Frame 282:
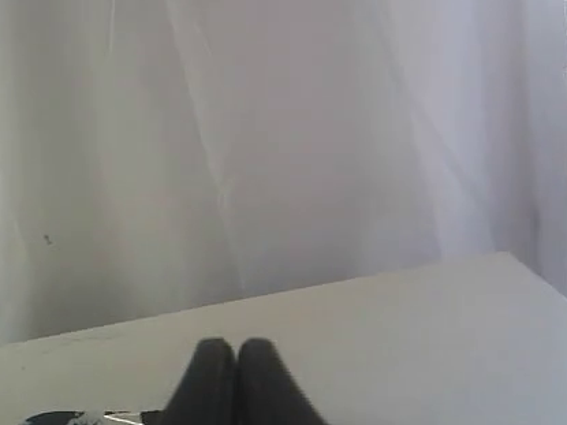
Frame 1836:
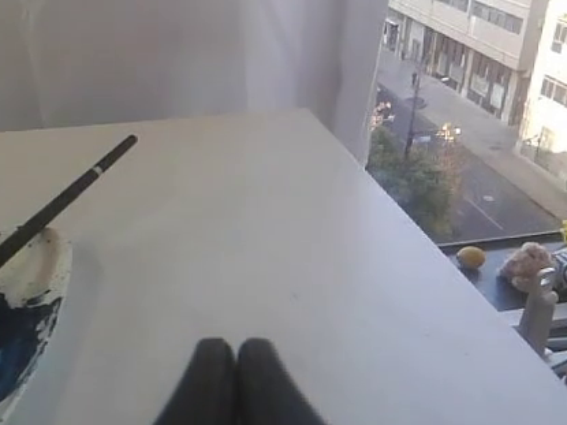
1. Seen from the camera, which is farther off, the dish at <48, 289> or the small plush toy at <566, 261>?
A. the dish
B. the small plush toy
B. the small plush toy
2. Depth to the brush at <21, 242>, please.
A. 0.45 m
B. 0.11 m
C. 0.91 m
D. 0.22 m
A. 0.45 m
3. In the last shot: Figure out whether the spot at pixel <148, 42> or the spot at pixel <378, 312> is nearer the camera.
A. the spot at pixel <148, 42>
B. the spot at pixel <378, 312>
B. the spot at pixel <378, 312>
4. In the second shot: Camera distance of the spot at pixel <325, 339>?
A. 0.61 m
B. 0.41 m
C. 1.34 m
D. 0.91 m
B. 0.41 m
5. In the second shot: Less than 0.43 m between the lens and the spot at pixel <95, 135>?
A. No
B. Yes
A. No
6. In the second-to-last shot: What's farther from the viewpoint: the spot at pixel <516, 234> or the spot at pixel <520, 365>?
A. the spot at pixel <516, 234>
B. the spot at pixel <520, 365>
A. the spot at pixel <516, 234>
